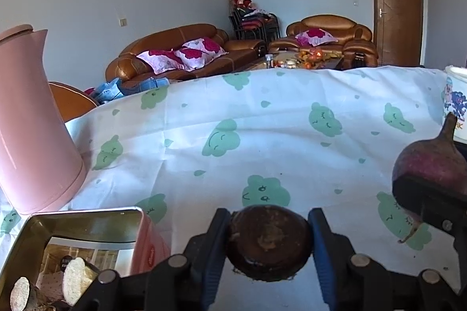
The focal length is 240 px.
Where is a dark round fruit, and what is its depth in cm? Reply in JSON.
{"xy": [270, 241], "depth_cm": 9.5}
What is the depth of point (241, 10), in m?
3.539
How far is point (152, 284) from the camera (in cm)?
6.3
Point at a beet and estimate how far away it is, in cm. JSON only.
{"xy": [435, 160], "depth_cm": 10.1}
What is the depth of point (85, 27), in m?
1.674
